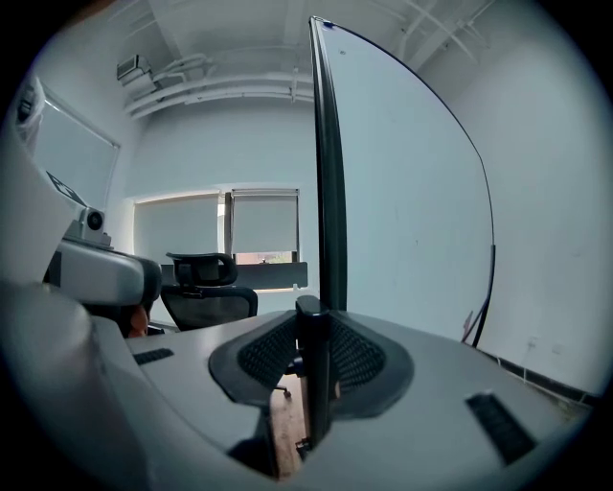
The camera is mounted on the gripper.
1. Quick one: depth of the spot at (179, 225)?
About 1.28 metres.
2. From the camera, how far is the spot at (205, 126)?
About 1.21 metres.
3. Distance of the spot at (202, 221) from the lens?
About 1.33 metres.
